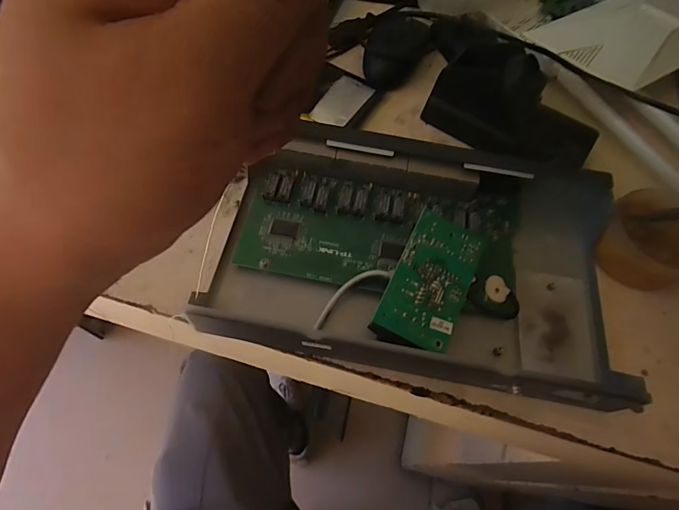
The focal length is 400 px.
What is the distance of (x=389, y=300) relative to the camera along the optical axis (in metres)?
0.27

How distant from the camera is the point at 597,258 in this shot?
0.33m

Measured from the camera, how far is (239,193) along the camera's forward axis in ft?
1.13

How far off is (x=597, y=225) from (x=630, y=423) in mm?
145

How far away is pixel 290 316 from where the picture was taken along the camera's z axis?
295mm

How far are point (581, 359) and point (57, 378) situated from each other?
3.478ft

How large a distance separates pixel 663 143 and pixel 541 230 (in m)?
0.17

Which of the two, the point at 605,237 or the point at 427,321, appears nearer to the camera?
the point at 427,321

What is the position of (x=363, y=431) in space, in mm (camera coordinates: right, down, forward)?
(55, 409, 947)

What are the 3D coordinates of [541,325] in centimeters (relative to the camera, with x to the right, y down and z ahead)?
(15.1, 5.2, 30.2)

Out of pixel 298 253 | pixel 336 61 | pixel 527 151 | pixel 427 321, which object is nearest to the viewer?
pixel 427 321

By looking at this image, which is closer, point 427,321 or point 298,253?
point 427,321

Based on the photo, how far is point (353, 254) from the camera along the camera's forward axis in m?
0.32

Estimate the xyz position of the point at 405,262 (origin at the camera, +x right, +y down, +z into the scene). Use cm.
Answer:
(4.6, 0.5, 28.1)

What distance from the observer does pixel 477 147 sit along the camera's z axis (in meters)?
0.38

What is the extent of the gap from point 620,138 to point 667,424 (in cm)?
25.0

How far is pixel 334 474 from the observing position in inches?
36.18

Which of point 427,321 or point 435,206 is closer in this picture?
point 427,321

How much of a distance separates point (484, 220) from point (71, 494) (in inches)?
40.93

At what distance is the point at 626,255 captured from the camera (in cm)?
30.0

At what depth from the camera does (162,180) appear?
0.295 feet

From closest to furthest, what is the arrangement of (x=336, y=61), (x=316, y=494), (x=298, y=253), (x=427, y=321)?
1. (x=427, y=321)
2. (x=298, y=253)
3. (x=336, y=61)
4. (x=316, y=494)

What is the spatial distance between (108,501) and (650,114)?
116.2cm
